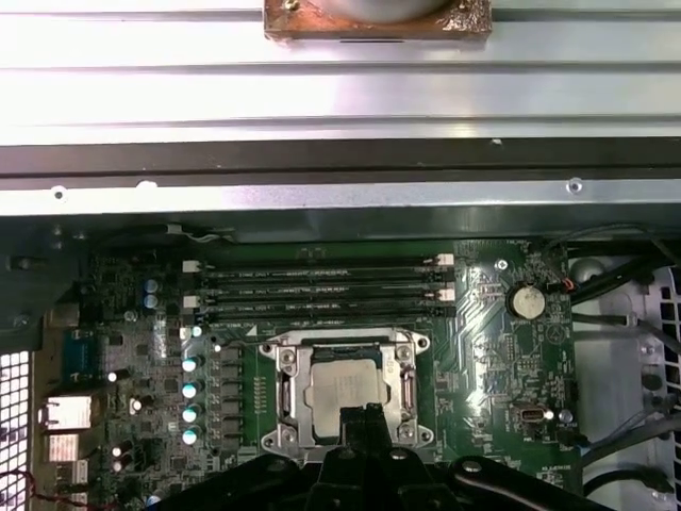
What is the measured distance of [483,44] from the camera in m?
0.29

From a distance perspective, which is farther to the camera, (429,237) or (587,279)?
(587,279)

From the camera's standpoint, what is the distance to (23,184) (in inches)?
4.29

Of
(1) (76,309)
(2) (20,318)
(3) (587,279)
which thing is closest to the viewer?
(2) (20,318)

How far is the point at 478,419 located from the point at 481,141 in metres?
0.20

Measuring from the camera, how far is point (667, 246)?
0.867ft

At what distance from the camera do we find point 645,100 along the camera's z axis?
29.2 centimetres

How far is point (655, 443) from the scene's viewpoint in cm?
27.1

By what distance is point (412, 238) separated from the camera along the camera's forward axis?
25.9 centimetres

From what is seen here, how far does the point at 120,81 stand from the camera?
28.3 cm

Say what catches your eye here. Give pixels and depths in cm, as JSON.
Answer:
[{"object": "cover", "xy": [287, 389], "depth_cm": 24.8}]

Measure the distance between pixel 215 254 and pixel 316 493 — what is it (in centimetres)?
18.6

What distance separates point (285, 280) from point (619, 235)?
0.726 feet

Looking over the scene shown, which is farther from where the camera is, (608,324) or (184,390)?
(608,324)

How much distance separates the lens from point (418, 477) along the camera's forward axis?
10.0cm

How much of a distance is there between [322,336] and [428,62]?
0.663 ft

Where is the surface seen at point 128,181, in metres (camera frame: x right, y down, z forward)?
(-0.055, -0.021, 0.110)

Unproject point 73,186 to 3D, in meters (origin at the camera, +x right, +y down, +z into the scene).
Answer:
(-0.069, -0.019, 0.109)
